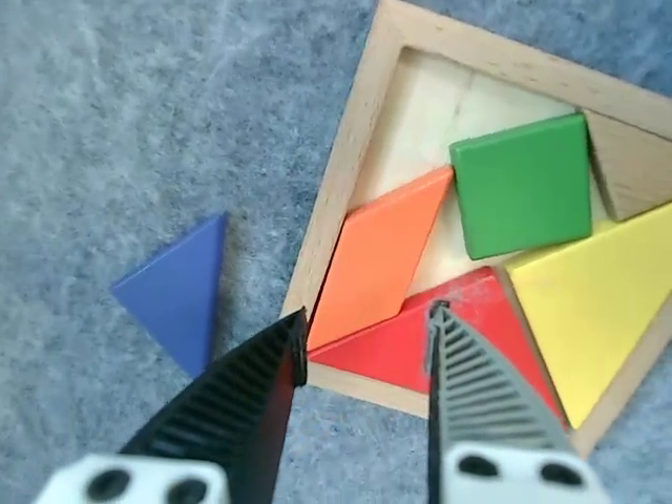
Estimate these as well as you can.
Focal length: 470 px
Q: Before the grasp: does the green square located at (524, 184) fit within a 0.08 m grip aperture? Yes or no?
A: Yes.
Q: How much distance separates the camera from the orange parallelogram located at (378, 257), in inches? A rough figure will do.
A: About 6 in.
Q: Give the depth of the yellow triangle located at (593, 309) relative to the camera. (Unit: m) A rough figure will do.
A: About 0.15 m.
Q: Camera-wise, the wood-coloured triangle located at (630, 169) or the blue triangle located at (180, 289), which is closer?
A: The wood-coloured triangle.
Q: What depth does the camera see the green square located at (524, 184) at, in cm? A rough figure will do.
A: About 13 cm.
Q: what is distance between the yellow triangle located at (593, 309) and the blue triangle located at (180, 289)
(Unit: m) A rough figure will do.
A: About 0.13 m.
